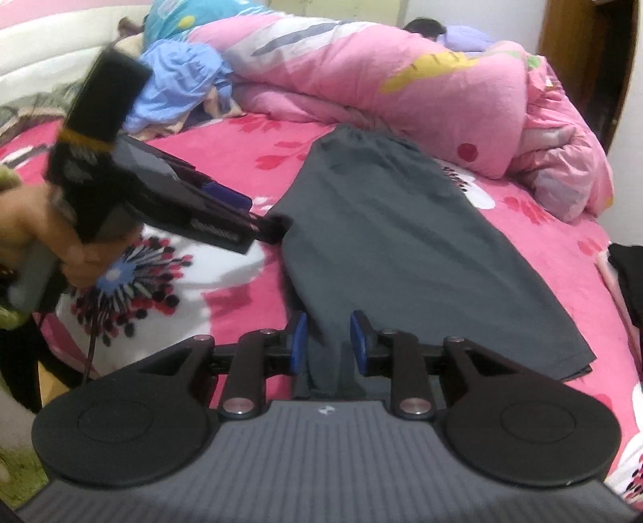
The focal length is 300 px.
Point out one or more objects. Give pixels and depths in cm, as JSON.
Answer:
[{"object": "bunched pink quilt", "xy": [402, 81], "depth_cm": 49.7}, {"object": "pink flowered bedsheet", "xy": [249, 160], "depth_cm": 45.6}, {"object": "dark grey garment", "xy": [394, 241], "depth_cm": 29.8}]

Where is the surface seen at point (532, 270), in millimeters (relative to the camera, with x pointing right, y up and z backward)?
(236, -23, -284)

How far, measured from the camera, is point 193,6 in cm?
72.4

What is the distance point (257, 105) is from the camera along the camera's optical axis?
64.5 cm

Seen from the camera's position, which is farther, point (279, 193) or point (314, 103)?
point (314, 103)

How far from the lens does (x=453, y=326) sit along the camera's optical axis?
0.219 m

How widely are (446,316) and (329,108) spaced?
55.3 cm

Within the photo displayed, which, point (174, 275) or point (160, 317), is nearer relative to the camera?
point (160, 317)

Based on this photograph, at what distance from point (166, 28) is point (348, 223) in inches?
41.63

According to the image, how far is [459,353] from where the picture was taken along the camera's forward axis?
0.259 ft

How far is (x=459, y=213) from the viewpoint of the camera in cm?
38.1

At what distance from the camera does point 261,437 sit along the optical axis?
0.047 metres

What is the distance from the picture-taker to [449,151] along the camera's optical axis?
22.01 inches

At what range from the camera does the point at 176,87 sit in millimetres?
475

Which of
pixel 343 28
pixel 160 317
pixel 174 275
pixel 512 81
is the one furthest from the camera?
pixel 343 28

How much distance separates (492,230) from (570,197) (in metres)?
0.313

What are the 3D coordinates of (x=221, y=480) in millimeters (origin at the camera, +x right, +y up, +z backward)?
(-16, -36, -35)

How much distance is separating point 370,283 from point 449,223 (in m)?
0.171
